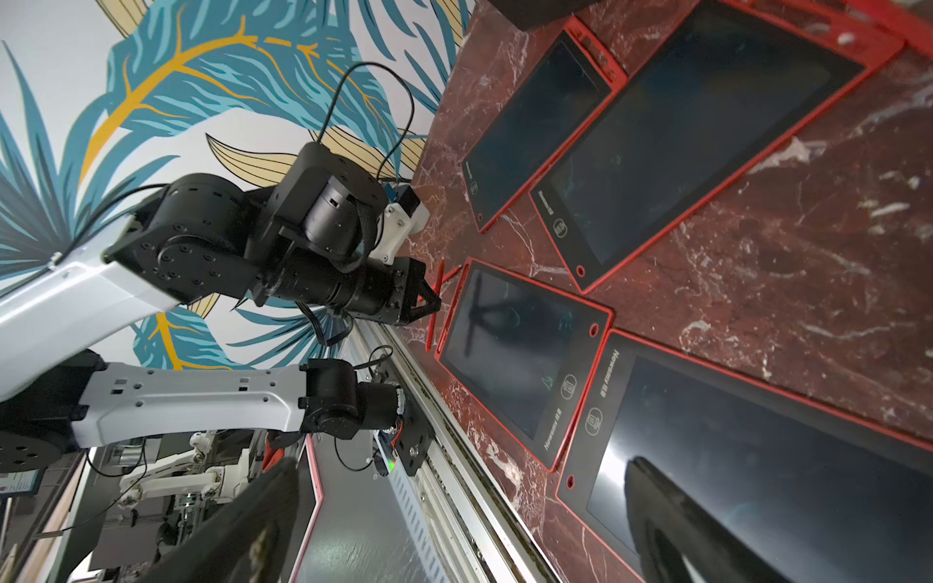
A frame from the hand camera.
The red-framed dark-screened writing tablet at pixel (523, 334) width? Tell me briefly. My estimate is 143 millimetres.
